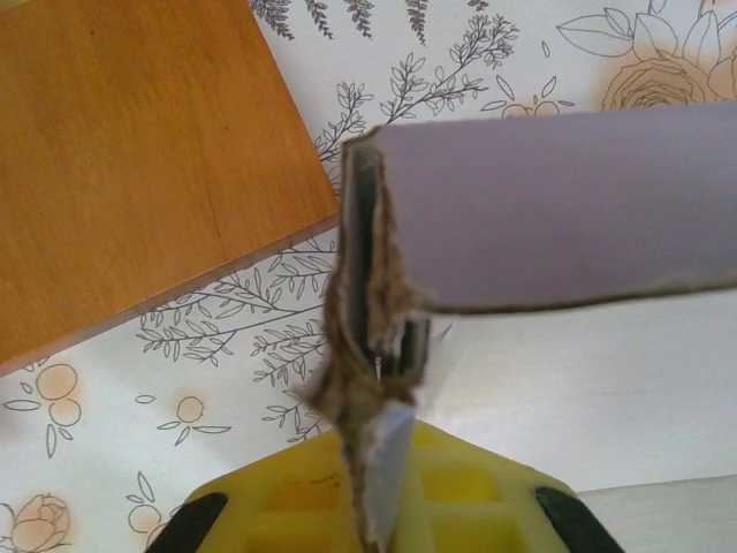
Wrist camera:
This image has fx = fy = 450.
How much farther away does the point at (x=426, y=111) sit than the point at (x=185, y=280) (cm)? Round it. around 2 cm
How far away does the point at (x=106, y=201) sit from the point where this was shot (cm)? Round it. around 13 cm
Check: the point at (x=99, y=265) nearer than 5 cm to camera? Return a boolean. false
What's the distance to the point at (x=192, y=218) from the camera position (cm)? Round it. around 13 cm
